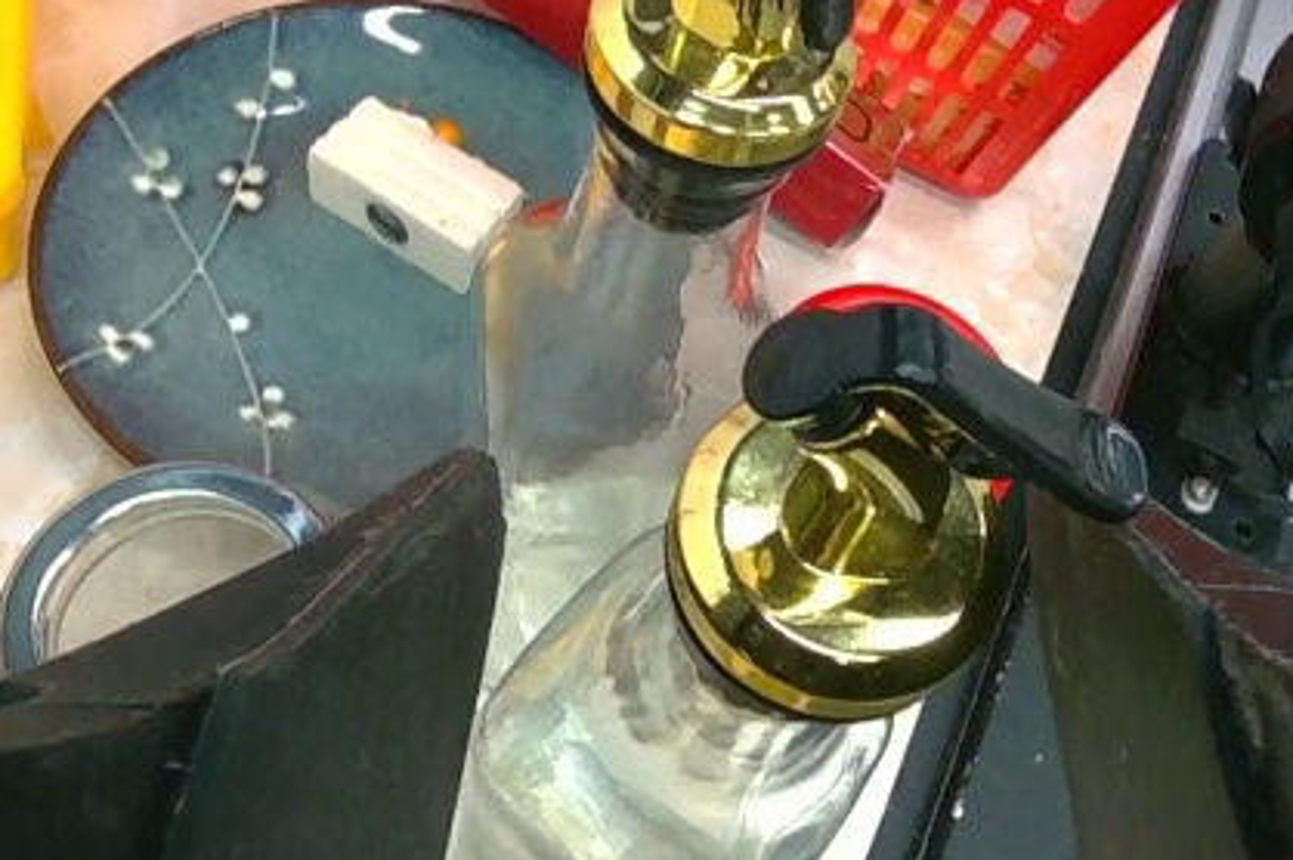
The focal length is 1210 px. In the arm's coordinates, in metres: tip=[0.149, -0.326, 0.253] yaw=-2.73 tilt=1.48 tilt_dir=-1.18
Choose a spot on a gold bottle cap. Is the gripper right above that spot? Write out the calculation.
Gold bottle cap: pixel (830, 573)
Spot straight below the gripper: (578, 854)
Error right in the image: about 0.002 m
Error up in the image: about -0.023 m, after correcting for the viewing angle (in raw pixels, the point is above the landing spot)
Image right, in the arm's axes = (cos(yaw), sin(yaw)) = (cos(-2.73), sin(-2.73)) = (-0.916, -0.400)
Image up, in the arm's axes = (-sin(yaw), cos(yaw)) = (0.400, -0.916)
Move = error right * image right + error up * image up = 0.002 * (-0.916, -0.400) + (-0.023) * (0.400, -0.916) = (-0.011, 0.020) m
New position = tip + move = (0.149, -0.326) + (-0.011, 0.020) = (0.138, -0.306) m
Length of the move = sqrt((-0.011)^2 + 0.020^2) = 0.023 m
Lined up (within 0.02 m)? 0.023 >= 0.02, so no
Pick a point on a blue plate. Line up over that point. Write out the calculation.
Blue plate: pixel (218, 320)
Spot straight below the gripper: (578, 854)
Error right in the image: about -0.131 m
Error up in the image: about 0.151 m
Image right, in the arm's axes = (cos(yaw), sin(yaw)) = (cos(-2.73), sin(-2.73)) = (-0.916, -0.400)
Image up, in the arm's axes = (-sin(yaw), cos(yaw)) = (0.400, -0.916)
Move = error right * image right + error up * image up = -0.131 * (-0.916, -0.400) + 0.151 * (0.400, -0.916) = (0.180, -0.086) m
New position = tip + move = (0.149, -0.326) + (0.180, -0.086) = (0.329, -0.412) m
Length of the move = sqrt(0.180^2 + (-0.086)^2) = 0.199 m
Lined up before moving (within 0.02 m)? 0.199 >= 0.02, so no
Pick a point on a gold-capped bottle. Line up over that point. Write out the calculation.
Gold-capped bottle: pixel (623, 295)
Spot straight below the gripper: (578, 854)
Error right in the image: about -0.017 m, after correcting for the viewing angle (in raw pixels, the point is right of the landing spot)
Error up in the image: about 0.038 m
Image right, in the arm's axes = (cos(yaw), sin(yaw)) = (cos(-2.73), sin(-2.73)) = (-0.916, -0.400)
Image up, in the arm's axes = (-sin(yaw), cos(yaw)) = (0.400, -0.916)
Move = error right * image right + error up * image up = -0.017 * (-0.916, -0.400) + 0.038 * (0.400, -0.916) = (0.031, -0.028) m
New position = tip + move = (0.149, -0.326) + (0.031, -0.028) = (0.180, -0.354) m
Length of the move = sqrt(0.031^2 + (-0.028)^2) = 0.042 m
Lined up before moving (within 0.02 m)? 0.042 >= 0.02, so no
